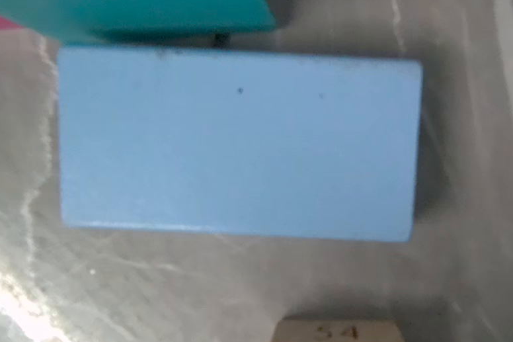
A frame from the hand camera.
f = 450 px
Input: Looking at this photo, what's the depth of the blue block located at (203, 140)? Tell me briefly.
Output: I'd say 0.075 m.
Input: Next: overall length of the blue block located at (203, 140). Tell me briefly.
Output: I'd say 0.060 m.
